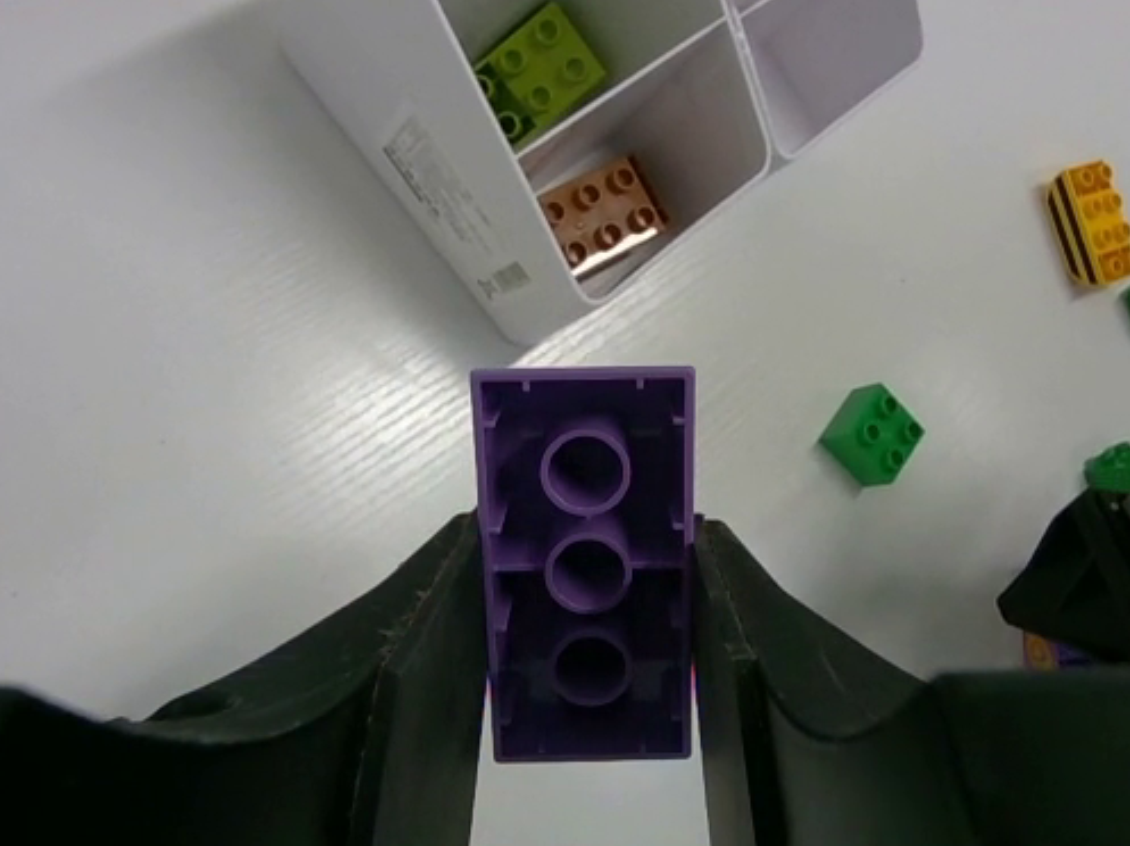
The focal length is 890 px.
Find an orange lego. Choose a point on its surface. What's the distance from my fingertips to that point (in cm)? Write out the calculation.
Where the fingertips would meet: pixel (591, 537), depth ≈ 14.9 cm
Orange lego: pixel (601, 214), depth ≈ 32.8 cm
Forward = object depth − fingertip depth = 32.8 − 14.9 = 17.9 cm
Right of the fingertips ≈ -0.4 cm
Down from the fingertips ≈ -9.6 cm
Total distance = √(forward² + right² + down²) = √(17.9² + (-0.4)² + (-9.6)²) = 20.3 cm
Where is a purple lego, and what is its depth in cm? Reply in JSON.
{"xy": [585, 562], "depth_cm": 13.5}
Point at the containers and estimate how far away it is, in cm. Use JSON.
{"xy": [385, 98], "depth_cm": 27.8}
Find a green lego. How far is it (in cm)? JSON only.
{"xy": [533, 64], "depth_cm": 32.2}
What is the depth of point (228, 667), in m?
0.280
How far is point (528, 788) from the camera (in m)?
0.314
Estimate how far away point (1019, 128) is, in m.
0.467
